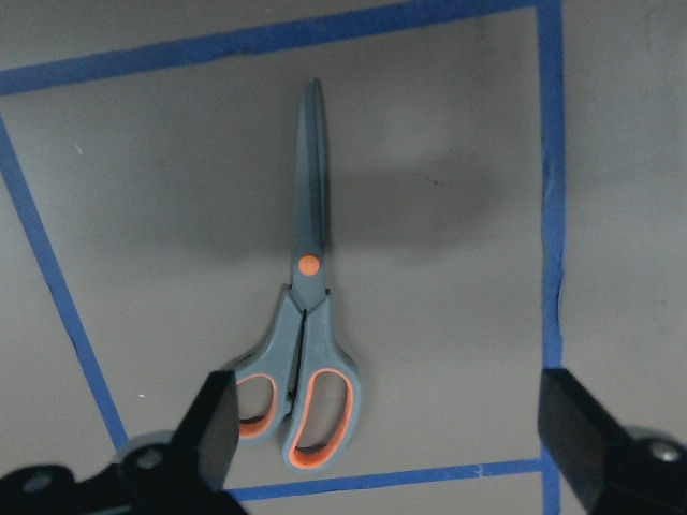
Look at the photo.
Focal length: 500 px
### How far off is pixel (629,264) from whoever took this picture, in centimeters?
23.4

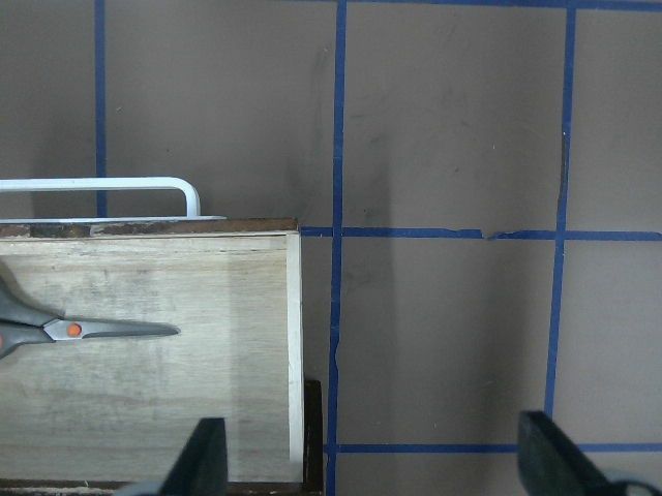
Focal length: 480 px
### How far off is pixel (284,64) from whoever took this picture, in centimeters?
48.8

